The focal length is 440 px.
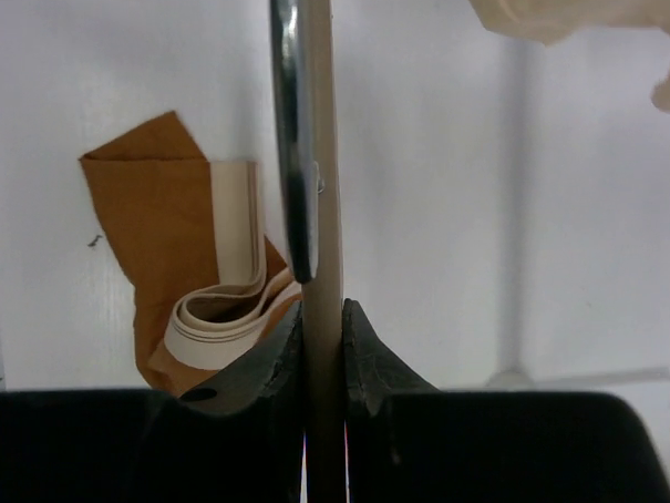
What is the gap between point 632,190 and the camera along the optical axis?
0.407 meters

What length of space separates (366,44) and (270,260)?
0.187m

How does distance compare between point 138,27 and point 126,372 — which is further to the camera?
point 126,372

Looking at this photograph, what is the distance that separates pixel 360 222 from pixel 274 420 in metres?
0.302

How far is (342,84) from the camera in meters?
0.345

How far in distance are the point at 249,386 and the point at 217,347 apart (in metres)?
0.181

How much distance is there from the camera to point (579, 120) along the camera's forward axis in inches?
15.23

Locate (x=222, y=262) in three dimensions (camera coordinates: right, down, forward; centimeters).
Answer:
(-8.8, 0.8, 34.4)

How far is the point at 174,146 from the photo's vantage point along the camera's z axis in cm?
32.7

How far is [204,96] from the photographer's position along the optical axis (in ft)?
1.077

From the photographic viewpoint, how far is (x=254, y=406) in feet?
0.205

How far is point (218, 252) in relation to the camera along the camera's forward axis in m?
0.343

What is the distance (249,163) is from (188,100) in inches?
2.50

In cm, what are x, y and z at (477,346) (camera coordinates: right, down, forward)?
(13.1, 8.7, 39.8)

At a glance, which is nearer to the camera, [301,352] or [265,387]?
[265,387]

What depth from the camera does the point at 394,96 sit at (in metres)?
0.354

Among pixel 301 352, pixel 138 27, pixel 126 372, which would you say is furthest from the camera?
pixel 126 372

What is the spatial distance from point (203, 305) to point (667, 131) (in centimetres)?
44.4

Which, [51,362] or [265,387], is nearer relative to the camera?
[265,387]

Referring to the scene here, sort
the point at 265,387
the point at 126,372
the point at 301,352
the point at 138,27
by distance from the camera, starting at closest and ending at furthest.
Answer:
the point at 265,387 → the point at 301,352 → the point at 138,27 → the point at 126,372

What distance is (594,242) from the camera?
40.7 cm

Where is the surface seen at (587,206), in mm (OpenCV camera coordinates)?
(235, -42, 400)

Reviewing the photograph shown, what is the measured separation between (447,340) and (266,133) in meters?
0.237
